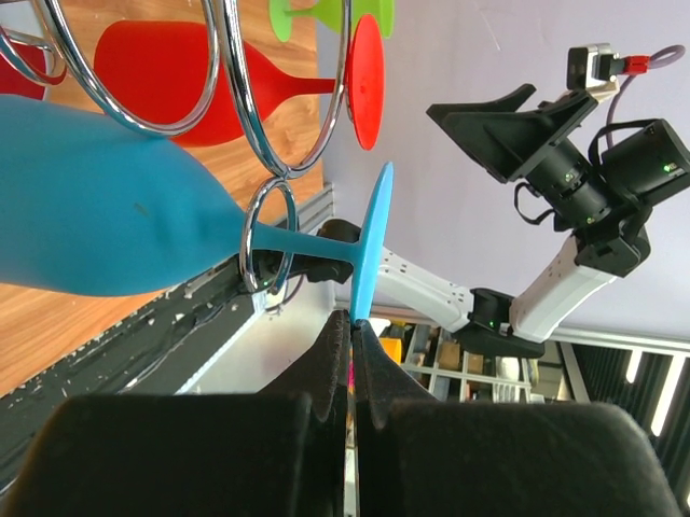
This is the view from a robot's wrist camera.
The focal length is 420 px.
Please report the distance between the lens and the spot at (x=160, y=81).
roughly 25.0 centimeters
I'd like to know the distance between the spot at (x=60, y=152) and the spot at (x=198, y=326).
roughly 38.5 centimeters
Say the depth of the spot at (x=219, y=196).
roughly 16.6 centimeters
The spot at (x=198, y=326) further away than the spot at (x=39, y=386)? Return a boolean.
true
Quick one: depth of the spot at (x=626, y=175)?
roughly 40.3 centimeters
Depth of the spot at (x=60, y=152) from the viewer?
roughly 14.7 centimeters
What's the camera's distance to the spot at (x=516, y=375)?
roughly 491.7 centimeters
How far apart are the spot at (x=39, y=386) and the spot at (x=626, y=175) in real space, point to point?
roughly 54.3 centimeters
